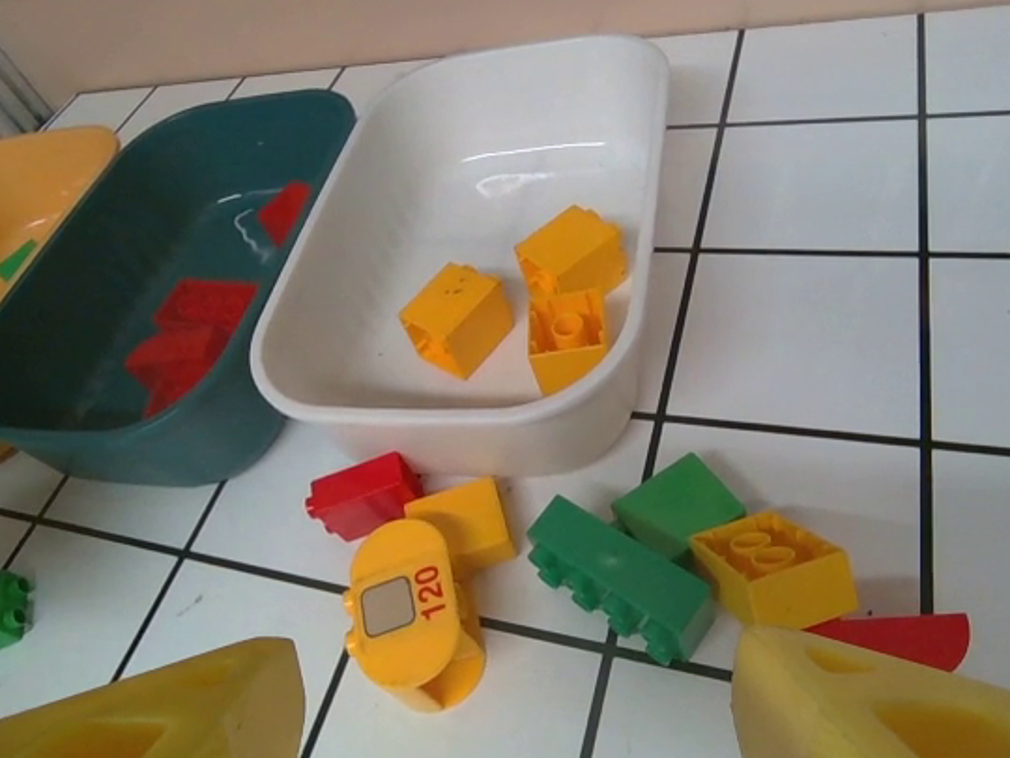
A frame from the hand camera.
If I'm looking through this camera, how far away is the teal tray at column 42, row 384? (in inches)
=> 15.4 in
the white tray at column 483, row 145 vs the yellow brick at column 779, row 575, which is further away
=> the white tray
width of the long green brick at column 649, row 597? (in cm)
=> 2.5 cm
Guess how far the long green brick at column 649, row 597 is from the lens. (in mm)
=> 237 mm
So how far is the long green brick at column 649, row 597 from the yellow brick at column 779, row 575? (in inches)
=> 1.7 in
